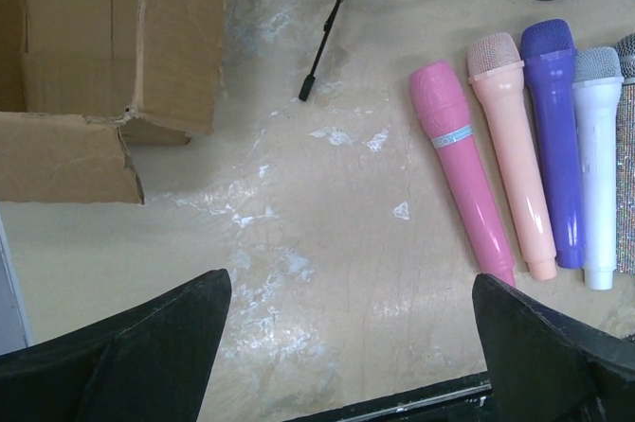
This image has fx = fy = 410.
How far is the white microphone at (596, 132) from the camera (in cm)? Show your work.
Real span ≈ 23.1 cm
Edge pixels: (591, 287), (599, 47)
Apparent span = √((599 - 591)² + (287 - 47)²) = 240 px
Depth = focal length × real span / apparent span = 410 × 23.1 / 240 = 39.5 cm
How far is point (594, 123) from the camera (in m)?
0.382
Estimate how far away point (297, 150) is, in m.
0.372
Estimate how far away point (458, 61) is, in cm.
39.0
